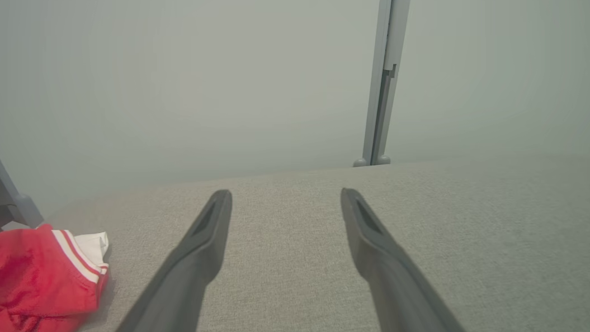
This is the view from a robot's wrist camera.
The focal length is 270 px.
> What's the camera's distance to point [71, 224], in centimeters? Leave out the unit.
40.0
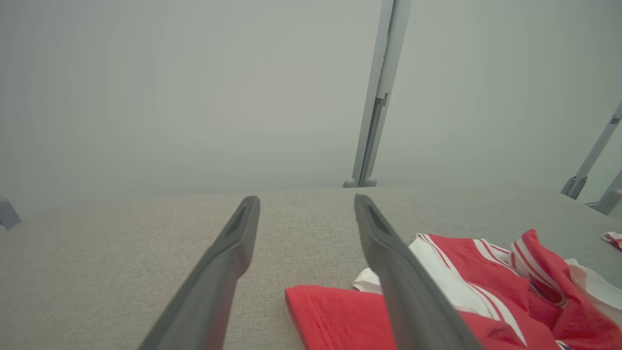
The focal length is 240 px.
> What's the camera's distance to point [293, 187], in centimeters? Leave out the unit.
74.8
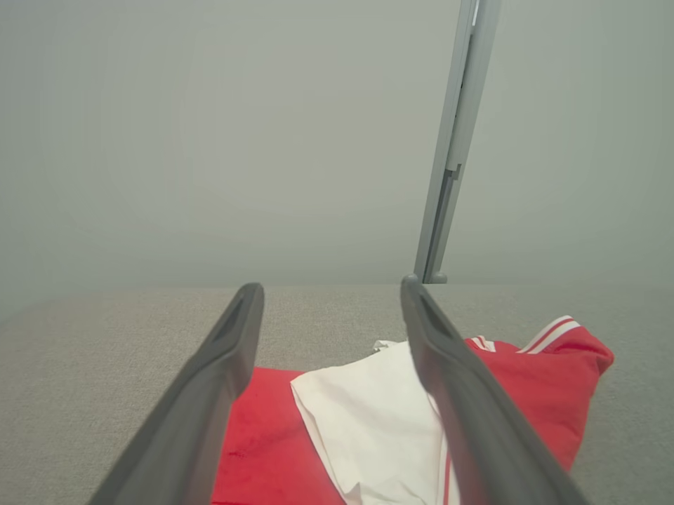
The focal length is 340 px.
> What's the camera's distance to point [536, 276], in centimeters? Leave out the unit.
88.4
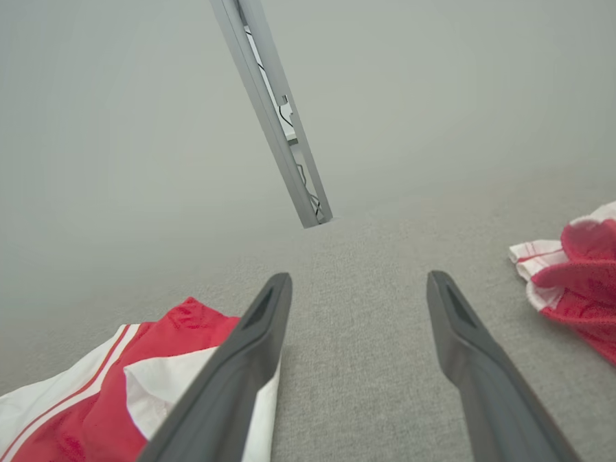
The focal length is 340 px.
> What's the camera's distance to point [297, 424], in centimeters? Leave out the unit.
18.7
